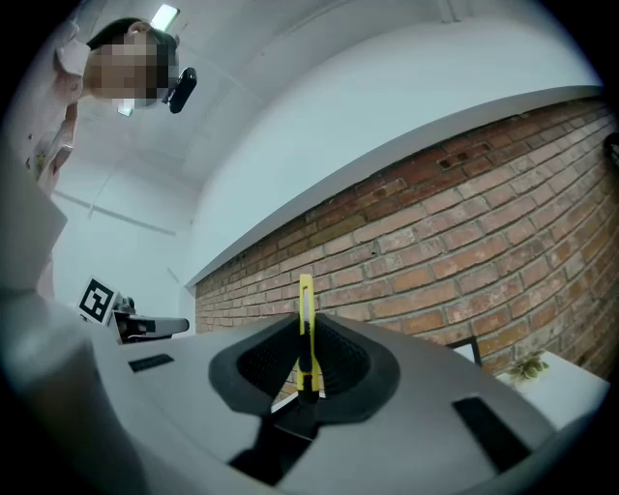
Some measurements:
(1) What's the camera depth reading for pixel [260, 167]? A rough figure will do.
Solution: 0.75 m
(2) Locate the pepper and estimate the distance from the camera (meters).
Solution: I'd need a view that shows the pepper, and this one doesn't.
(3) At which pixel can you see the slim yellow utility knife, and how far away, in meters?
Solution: [305, 330], 0.10 m
